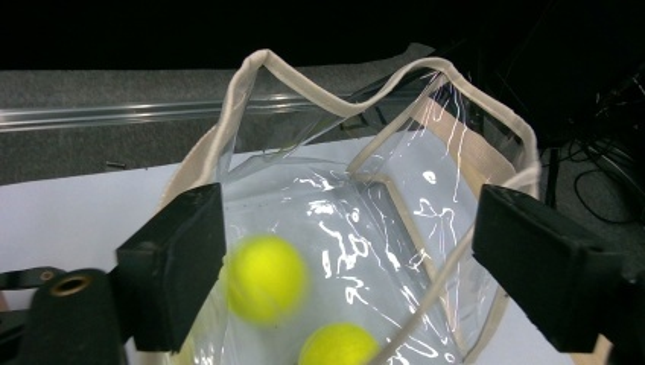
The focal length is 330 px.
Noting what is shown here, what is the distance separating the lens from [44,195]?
0.310m

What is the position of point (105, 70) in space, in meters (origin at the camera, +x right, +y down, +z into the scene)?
(-0.743, -0.383, 1.127)

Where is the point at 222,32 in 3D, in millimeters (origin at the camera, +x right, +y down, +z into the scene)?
(-330, -498, 1097)

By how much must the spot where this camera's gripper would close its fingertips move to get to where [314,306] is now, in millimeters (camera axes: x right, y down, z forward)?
(-16, 111, 199)

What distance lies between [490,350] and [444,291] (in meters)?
0.067

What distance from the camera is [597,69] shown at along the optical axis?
3.741ft

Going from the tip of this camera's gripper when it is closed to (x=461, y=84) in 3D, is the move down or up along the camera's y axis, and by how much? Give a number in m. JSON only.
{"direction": "up", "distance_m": 0.099}

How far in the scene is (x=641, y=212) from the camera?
4.437 ft

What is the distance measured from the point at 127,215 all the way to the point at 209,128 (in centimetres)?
94.0

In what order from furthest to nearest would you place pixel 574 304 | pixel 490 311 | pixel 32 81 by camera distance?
pixel 32 81 → pixel 490 311 → pixel 574 304

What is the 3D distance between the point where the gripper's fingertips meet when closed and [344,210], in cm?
26.1

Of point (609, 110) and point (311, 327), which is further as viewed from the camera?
point (609, 110)

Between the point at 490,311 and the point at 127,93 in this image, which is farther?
the point at 127,93

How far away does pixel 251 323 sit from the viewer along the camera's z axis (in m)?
0.292

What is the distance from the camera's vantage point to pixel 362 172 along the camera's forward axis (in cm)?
37.5

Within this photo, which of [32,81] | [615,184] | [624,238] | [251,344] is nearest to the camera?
[251,344]

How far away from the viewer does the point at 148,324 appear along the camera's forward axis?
66mm

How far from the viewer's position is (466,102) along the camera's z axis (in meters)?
0.316

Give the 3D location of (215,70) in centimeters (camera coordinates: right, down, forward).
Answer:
(-42.2, -44.1, 130.4)

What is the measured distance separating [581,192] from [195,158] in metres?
1.663

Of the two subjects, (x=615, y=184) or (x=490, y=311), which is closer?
(x=490, y=311)

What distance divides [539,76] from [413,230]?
1.278 m

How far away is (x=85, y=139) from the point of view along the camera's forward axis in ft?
3.553

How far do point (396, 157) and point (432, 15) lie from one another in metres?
1.096

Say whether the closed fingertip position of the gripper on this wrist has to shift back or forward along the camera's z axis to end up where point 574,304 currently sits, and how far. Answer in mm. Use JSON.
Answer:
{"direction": "back", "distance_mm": 50}

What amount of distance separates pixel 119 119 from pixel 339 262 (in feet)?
3.659

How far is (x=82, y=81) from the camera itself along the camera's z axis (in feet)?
3.824
